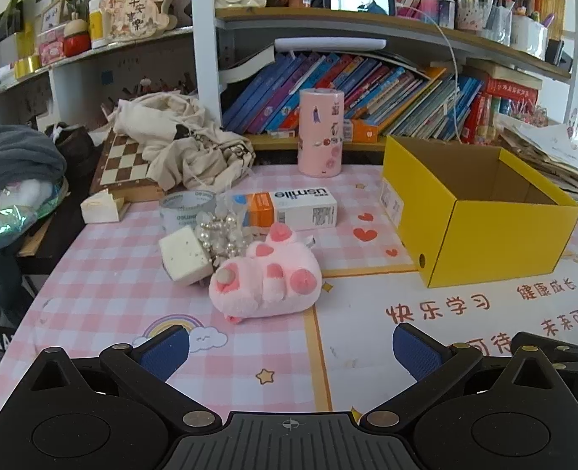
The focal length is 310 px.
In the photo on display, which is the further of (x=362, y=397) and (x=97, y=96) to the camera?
(x=97, y=96)

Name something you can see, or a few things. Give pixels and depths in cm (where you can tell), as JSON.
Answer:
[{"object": "desk", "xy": [123, 280], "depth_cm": 35.7}, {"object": "white rectangular block", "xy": [185, 257], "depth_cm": 30.5}, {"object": "pink plush paw-shaped toy", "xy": [266, 280], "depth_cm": 27.4}, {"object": "white-and-orange toothpaste carton", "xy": [287, 209], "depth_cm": 42.2}, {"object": "clear tape roll", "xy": [186, 209]}]

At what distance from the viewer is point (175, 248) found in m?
0.310

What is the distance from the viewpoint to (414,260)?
1.240 ft

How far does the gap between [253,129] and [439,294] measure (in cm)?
53.8

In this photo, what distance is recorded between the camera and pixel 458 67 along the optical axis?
716 mm

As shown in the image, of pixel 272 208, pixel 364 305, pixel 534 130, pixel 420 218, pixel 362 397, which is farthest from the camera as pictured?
pixel 534 130

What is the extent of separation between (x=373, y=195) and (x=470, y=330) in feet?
1.007

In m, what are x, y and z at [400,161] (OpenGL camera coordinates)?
(0.154, 0.103, -0.410)

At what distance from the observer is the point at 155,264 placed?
0.383 meters

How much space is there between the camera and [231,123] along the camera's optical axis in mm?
680

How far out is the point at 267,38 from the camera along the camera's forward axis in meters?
0.731

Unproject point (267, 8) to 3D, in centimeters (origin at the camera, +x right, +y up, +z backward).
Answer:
(-4.2, 43.3, -48.7)

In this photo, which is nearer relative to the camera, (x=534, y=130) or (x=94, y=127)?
(x=534, y=130)

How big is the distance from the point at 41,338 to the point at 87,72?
777 millimetres

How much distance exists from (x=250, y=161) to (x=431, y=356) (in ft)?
1.781

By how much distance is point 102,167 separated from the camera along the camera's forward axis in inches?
20.10

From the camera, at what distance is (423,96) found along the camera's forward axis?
0.655m
